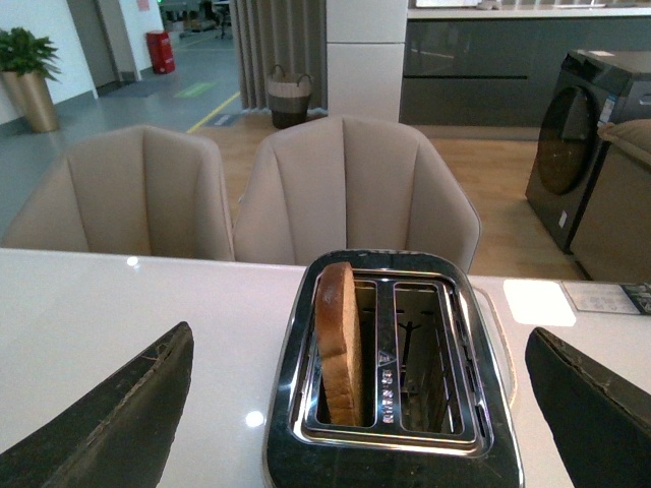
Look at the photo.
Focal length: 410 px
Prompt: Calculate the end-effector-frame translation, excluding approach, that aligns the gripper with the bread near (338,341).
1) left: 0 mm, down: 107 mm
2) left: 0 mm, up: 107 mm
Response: 1) left: 0 mm, down: 107 mm

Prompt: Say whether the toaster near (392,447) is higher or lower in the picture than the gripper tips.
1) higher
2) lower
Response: 2) lower

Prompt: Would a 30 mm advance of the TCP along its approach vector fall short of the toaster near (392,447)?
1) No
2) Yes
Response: 2) Yes

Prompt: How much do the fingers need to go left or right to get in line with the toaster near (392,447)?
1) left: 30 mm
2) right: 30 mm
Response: 2) right: 30 mm

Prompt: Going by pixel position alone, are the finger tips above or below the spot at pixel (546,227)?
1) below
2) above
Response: 1) below

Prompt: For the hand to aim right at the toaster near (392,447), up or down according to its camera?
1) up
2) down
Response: 2) down

